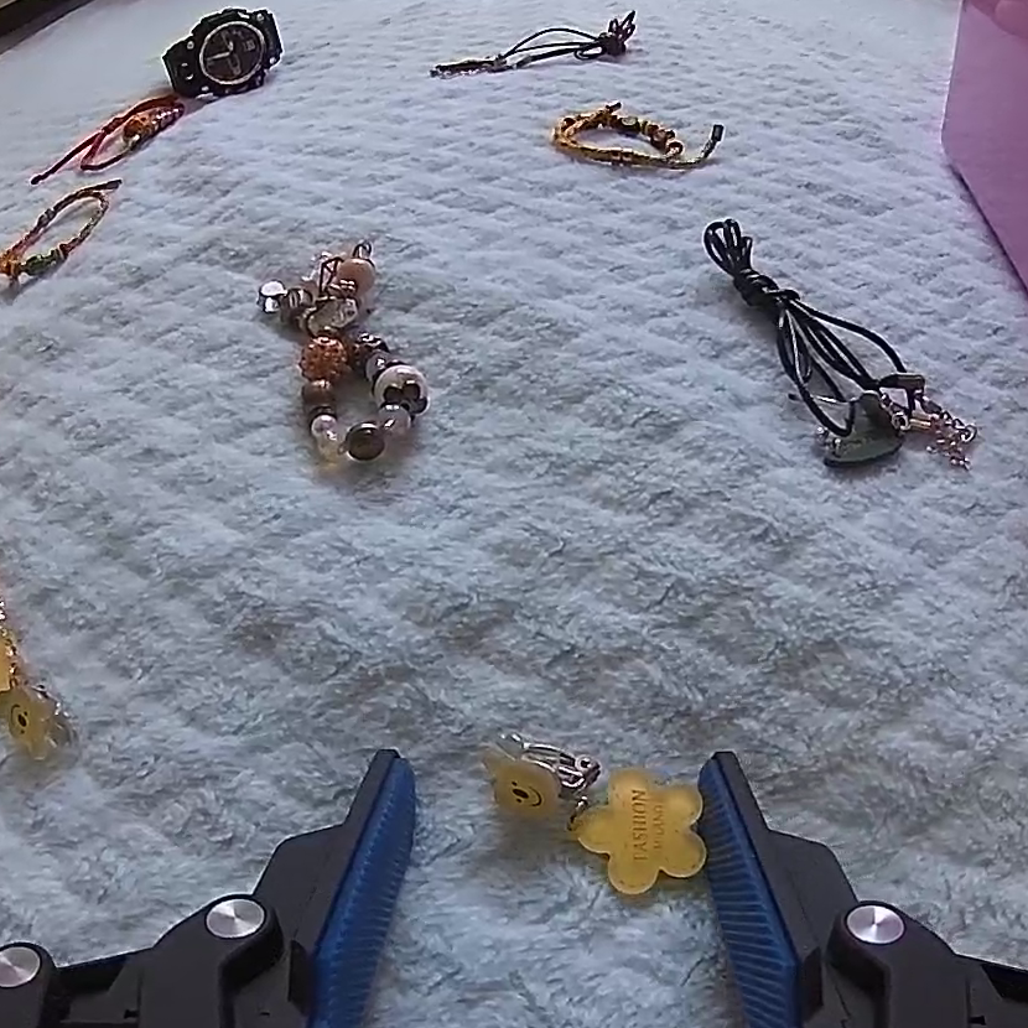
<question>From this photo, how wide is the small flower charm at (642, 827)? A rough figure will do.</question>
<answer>18 millimeters.</answer>
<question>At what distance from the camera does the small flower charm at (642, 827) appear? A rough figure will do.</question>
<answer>114 millimeters.</answer>
